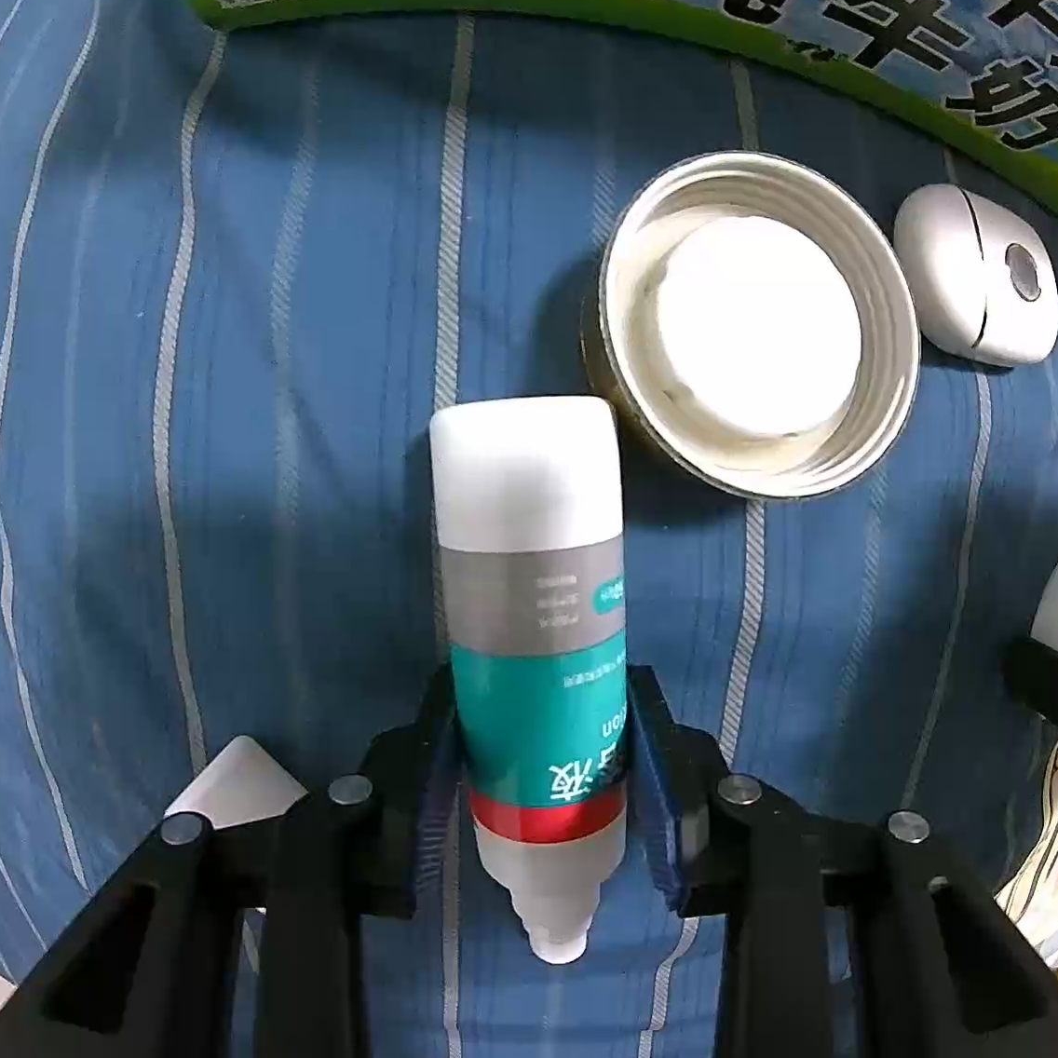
> From the camera's spot, on which side of the shallow round lid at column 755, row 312 should I tell someone to look for the bottle at column 527, row 497, left or right?
[A] left [B] right
A
> If a robot mixed up left and right and fetched what it thought was the left one of the shallow round lid and the bottle at column 527, row 497 in this image, which would it bring, the shallow round lid or the bottle at column 527, row 497?
[A] the shallow round lid [B] the bottle
A
> Treating the picture as a map oriented with south at the top, which is further south: the shallow round lid or the bottle at column 527, row 497?
[A] the bottle [B] the shallow round lid
B
